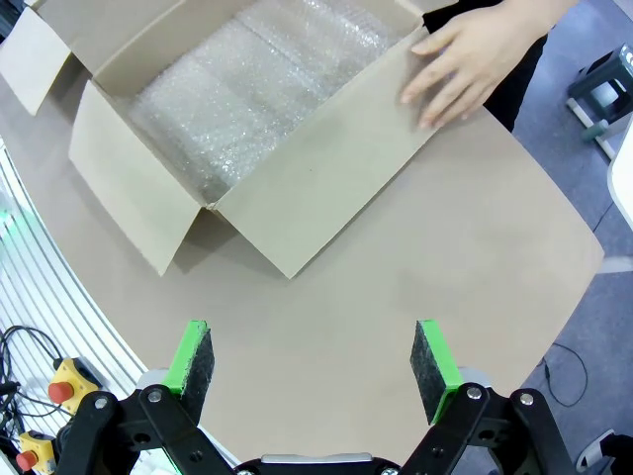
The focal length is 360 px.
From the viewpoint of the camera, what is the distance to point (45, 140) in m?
0.462

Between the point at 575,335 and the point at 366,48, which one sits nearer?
the point at 366,48

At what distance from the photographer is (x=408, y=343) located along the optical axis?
0.434 m

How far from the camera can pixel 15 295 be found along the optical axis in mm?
563

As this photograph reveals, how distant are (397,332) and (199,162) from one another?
339 millimetres

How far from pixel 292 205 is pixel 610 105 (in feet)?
6.426

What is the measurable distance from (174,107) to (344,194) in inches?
10.90

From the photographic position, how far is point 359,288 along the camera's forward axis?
44.1cm

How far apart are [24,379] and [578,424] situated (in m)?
2.047

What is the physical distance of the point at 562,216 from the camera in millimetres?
458

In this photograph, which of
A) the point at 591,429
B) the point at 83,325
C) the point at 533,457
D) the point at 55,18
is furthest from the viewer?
the point at 591,429

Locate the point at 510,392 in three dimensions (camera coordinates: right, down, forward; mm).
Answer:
(275, 211, 428)

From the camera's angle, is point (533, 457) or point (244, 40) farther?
point (244, 40)

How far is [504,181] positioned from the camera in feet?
1.514

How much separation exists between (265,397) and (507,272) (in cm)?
36.4

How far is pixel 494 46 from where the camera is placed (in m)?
0.325

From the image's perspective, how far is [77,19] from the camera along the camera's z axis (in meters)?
0.357

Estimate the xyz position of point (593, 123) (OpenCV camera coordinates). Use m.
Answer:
(1.419, -0.621, 1.367)

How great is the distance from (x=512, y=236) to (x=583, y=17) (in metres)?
2.289

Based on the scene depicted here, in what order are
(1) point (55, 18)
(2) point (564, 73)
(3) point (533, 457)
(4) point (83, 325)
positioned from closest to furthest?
(3) point (533, 457) → (1) point (55, 18) → (4) point (83, 325) → (2) point (564, 73)

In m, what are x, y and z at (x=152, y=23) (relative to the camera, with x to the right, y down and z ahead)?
(-0.222, -0.299, 0.382)

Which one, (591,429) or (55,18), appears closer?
(55,18)

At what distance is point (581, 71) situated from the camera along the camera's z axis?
55.91 inches
